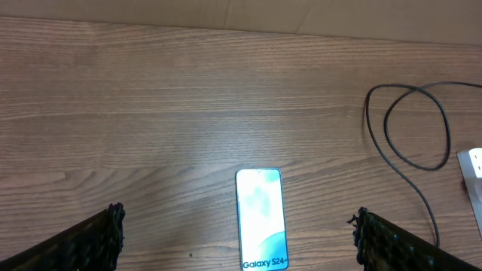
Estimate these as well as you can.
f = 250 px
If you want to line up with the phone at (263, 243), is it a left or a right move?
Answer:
Compared with the jaws, the phone at (263, 243) is off to the right.
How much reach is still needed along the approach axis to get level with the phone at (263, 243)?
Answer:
Looking down the gripper's axis, the fingertips are behind the phone at (263, 243) by 19.6 cm.
